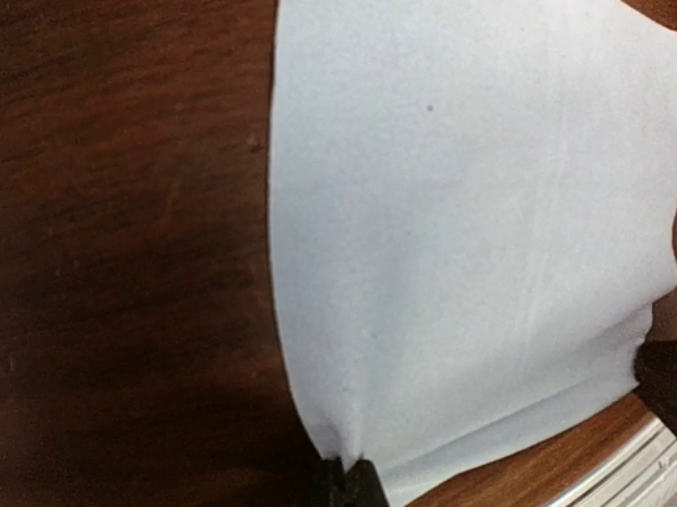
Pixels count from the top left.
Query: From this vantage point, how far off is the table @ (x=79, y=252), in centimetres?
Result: 6 centimetres.
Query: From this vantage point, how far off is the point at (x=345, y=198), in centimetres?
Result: 8 centimetres.
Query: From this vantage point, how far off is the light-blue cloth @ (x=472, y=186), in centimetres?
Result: 9 centimetres.
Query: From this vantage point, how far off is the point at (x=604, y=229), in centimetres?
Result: 11 centimetres.
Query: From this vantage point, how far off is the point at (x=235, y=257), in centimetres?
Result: 7 centimetres.
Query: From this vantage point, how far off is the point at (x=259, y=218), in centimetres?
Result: 7 centimetres.
